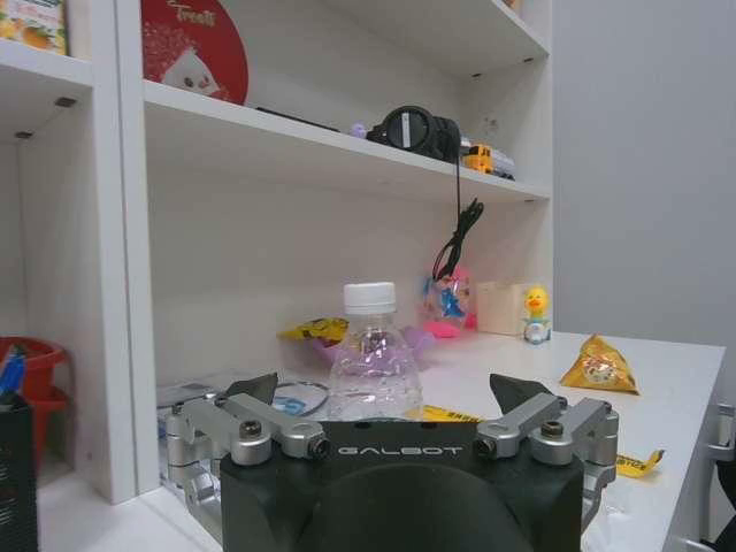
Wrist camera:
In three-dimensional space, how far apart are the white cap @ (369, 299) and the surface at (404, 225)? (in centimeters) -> 78.0 cm.
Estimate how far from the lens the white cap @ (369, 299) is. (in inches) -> 10.7 in.
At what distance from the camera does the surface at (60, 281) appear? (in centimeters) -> 41.5 cm.
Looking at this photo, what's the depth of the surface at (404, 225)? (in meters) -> 1.033 m.
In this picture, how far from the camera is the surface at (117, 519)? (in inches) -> 13.2 in.
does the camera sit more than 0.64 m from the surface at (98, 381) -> No.
